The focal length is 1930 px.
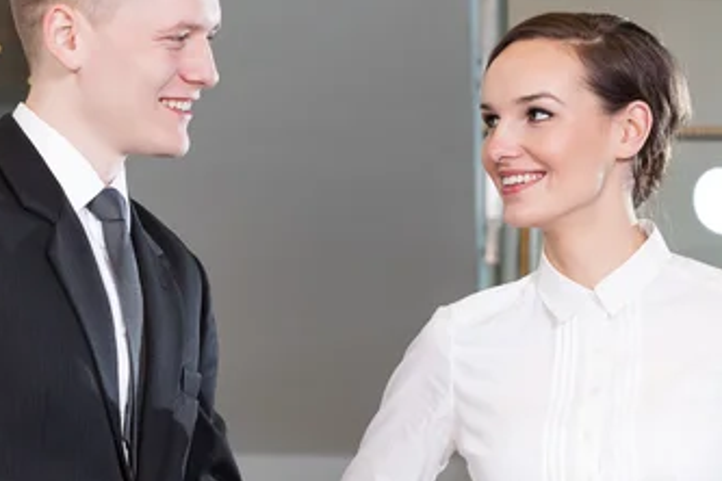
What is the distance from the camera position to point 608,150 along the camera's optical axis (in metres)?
2.07

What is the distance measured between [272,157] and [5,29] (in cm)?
438

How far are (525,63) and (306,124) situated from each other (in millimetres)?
5212

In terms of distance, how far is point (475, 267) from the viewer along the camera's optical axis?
7.77 m

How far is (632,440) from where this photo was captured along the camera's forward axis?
195 centimetres

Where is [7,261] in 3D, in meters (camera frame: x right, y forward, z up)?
(-0.34, 1.84, -0.02)

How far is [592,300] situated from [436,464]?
25cm

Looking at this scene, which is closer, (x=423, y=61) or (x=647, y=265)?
(x=647, y=265)

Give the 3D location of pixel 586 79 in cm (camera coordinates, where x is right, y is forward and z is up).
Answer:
(24, 205, 17)

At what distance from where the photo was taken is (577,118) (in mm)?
2042

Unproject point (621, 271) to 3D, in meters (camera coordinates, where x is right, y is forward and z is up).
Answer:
(0.27, 2.03, -0.03)

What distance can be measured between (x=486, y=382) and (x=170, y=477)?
1.14 feet

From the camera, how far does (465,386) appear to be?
2030 millimetres

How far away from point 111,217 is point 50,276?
0.44ft

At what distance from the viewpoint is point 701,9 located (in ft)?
43.8

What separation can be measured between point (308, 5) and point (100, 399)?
503cm

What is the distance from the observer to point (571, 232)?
207 cm

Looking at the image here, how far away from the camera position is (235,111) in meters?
7.14

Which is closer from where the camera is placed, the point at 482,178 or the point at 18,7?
the point at 18,7

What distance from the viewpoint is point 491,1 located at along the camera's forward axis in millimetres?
6927

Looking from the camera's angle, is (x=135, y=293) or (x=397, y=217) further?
(x=397, y=217)
